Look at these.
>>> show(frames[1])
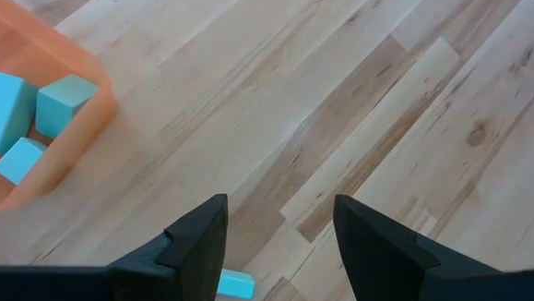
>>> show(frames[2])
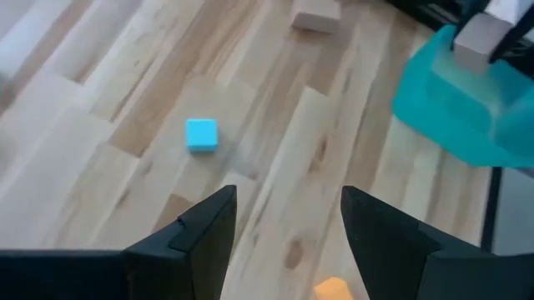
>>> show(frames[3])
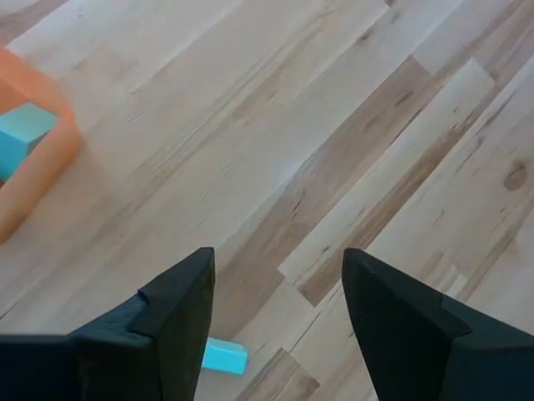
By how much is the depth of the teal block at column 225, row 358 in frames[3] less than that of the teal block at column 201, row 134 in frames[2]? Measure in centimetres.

3.8 centimetres.

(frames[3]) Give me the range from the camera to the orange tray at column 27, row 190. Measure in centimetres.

22.9 centimetres.

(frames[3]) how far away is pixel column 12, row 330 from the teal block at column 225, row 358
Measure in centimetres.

15.0 centimetres.

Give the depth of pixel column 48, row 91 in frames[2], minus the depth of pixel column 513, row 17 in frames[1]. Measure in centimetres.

-10.4 centimetres.

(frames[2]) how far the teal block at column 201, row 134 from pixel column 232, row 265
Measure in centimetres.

14.4 centimetres.

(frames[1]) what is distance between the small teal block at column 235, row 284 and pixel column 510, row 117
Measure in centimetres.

36.7 centimetres.

